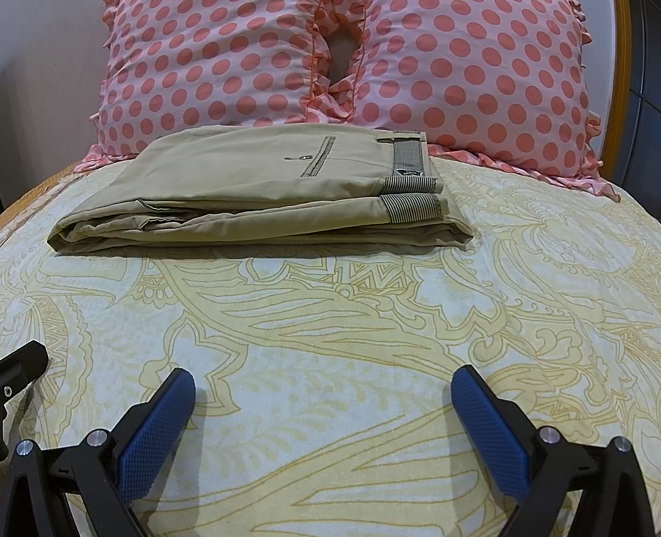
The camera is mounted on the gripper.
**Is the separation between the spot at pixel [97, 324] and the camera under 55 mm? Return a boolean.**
false

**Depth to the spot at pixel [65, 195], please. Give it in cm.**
approximately 30.5 cm

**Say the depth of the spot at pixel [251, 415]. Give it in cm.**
approximately 9.6 cm

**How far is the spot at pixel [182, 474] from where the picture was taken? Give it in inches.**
approximately 3.0 in

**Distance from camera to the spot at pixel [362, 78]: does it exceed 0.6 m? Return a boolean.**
false

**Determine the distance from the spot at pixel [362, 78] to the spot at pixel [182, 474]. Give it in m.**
approximately 0.454 m

